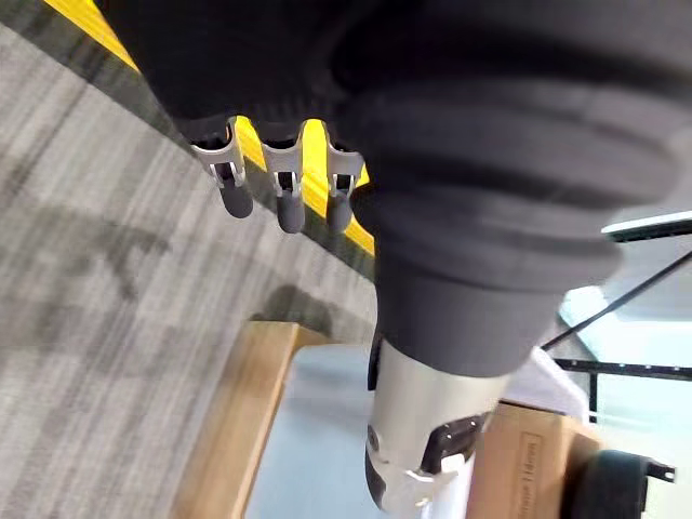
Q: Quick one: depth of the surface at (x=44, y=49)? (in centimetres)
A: 46.8 centimetres.
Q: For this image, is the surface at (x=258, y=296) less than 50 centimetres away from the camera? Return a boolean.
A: false
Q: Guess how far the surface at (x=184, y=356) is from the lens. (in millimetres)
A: Around 565 millimetres.
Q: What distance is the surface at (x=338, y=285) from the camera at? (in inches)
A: Its depth is about 31.8 inches.
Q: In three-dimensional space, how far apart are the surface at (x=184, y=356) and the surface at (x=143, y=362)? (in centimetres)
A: Around 6.0 centimetres.
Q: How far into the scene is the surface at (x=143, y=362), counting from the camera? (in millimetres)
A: That's 526 millimetres.
